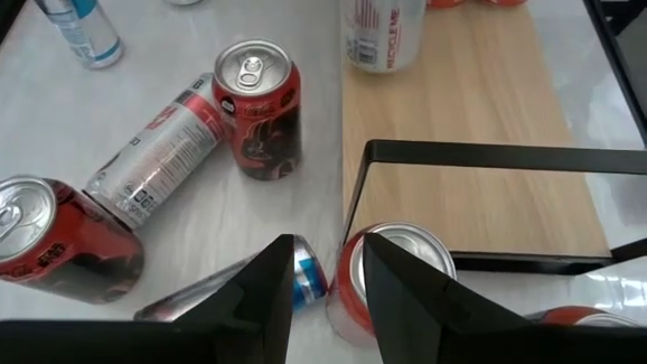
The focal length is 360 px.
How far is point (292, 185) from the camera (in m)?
0.354
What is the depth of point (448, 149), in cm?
15.1
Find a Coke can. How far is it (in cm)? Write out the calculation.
Position in the image: (133, 183)
Edge pixels: (144, 128), (189, 174)
Size in pixels = √((189 − 144)² + (174 − 128)²) = 64 px
Physical size ≈ 5.4 cm
Depth = focal length × physical size ÷ size in pixels = 360 × 5.4 ÷ 64 = 30.4 cm
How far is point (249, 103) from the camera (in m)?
0.248
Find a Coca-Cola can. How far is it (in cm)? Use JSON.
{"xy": [382, 2], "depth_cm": 27.6}
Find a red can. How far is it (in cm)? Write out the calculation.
Position in the image: (40, 238)
Edge pixels: (39, 289), (67, 185)
Size in pixels = √((67 − 39)² + (289 − 185)²) = 108 px
Physical size ≈ 6.6 cm
Depth = focal length × physical size ÷ size in pixels = 360 × 6.6 ÷ 108 = 22.0 cm
